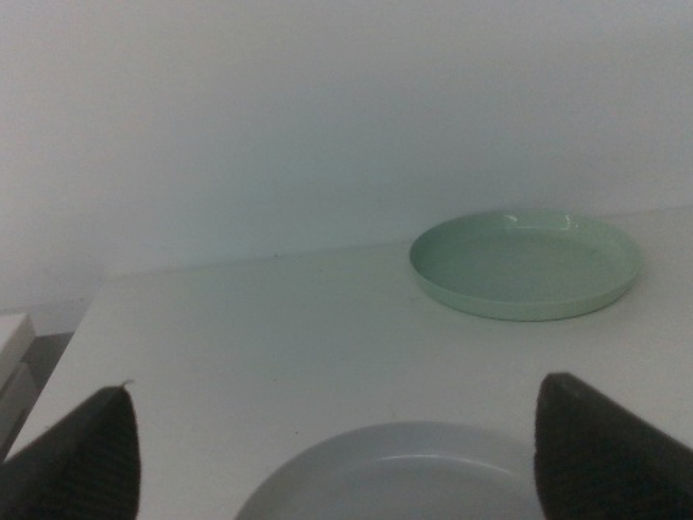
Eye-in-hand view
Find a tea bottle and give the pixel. There isn't a tea bottle in this view.
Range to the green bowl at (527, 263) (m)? The green bowl at (527, 263) sits about 0.605 m away.
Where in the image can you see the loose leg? I can't find the loose leg in this picture.
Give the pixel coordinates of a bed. I don't see any bed in this image.
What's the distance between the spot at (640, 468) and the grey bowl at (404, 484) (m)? Estimated: 0.301 m.
